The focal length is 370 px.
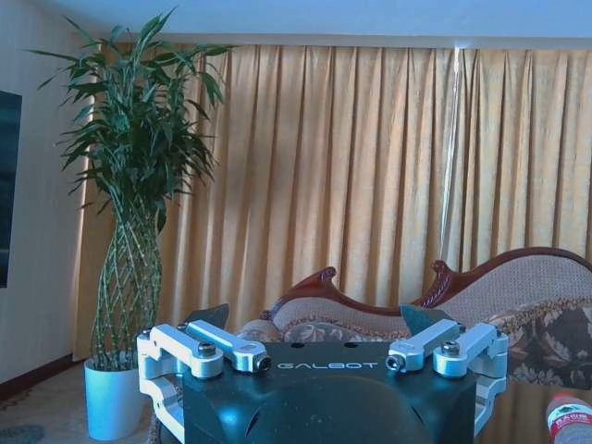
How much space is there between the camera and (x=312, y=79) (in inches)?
98.22

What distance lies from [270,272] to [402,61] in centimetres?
168.4

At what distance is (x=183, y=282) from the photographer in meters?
2.527

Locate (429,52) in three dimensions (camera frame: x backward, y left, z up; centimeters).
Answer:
(-240.9, -88.2, 116.7)

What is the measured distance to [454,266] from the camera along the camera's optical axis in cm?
233.3

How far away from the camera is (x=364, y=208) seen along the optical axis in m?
2.417

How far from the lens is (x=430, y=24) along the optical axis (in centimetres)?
205.7

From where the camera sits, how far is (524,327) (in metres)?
1.541

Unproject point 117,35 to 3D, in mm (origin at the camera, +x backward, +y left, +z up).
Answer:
(-1584, 791, 842)

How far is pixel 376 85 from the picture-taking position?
8.013 ft

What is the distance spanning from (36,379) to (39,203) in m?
1.115

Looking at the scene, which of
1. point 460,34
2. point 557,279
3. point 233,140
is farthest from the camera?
point 233,140

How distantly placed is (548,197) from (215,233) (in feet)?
7.261

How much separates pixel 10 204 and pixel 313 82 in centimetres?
189.5

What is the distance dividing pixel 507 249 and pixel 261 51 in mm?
2128

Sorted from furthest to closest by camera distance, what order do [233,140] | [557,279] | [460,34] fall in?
1. [233,140]
2. [460,34]
3. [557,279]

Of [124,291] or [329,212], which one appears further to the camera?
[329,212]

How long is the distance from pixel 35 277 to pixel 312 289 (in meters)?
1.749

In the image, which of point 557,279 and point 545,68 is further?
point 545,68

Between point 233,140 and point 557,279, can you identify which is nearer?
point 557,279

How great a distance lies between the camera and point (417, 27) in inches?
82.70

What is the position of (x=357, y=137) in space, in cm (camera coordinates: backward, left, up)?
(-244.9, -40.5, 60.5)

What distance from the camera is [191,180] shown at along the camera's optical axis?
2544 millimetres
